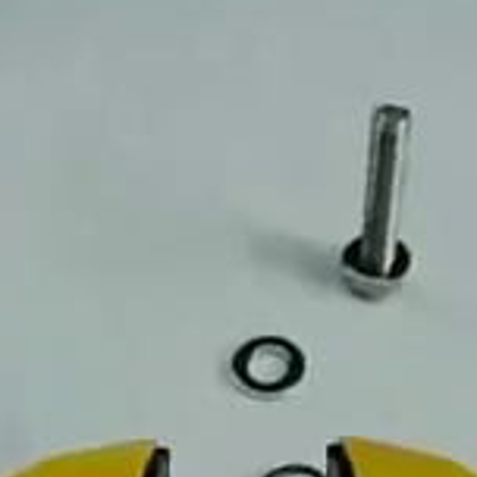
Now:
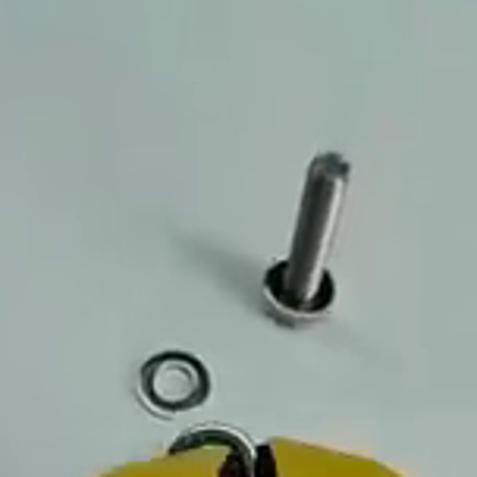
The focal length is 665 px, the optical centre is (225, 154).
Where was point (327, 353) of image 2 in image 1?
[412, 318]
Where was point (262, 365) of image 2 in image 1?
[350, 339]
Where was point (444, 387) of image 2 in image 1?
out of view
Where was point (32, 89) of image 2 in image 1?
[84, 130]
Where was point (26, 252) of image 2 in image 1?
[100, 269]
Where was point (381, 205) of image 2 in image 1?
[436, 185]
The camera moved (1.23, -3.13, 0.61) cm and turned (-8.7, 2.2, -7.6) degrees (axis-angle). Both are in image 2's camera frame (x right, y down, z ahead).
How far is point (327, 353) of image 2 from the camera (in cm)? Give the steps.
Match in image 1: (412, 318)
Lens distortion: too large to triangulate
Depth by eye ≈ 18.0 cm
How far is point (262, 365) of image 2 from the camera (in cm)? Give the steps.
Match in image 1: (350, 339)
Lens distortion: too large to triangulate
Depth by eye ≈ 17.7 cm
